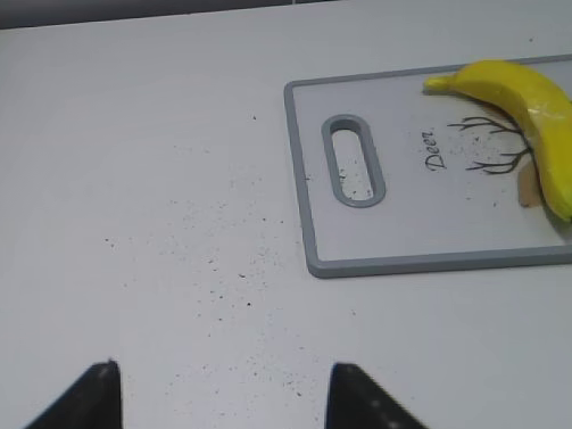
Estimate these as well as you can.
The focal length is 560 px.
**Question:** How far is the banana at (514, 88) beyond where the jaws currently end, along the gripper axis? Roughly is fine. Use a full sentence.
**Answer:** The approach depth from the fingertips to the banana at (514, 88) is about 37 cm.

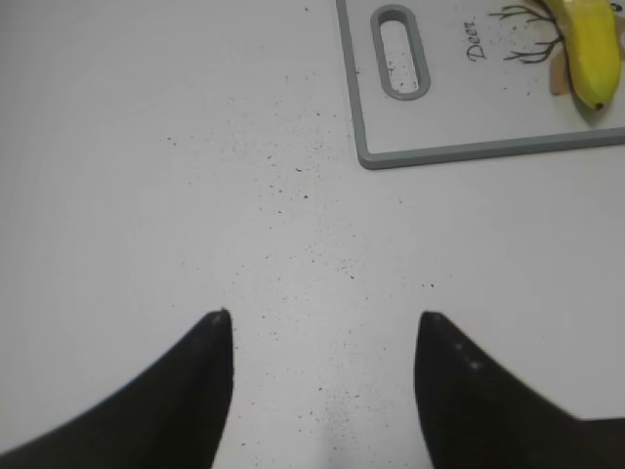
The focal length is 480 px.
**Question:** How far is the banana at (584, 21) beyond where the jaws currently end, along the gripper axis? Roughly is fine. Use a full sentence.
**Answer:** The approach depth from the fingertips to the banana at (584, 21) is about 31 cm.

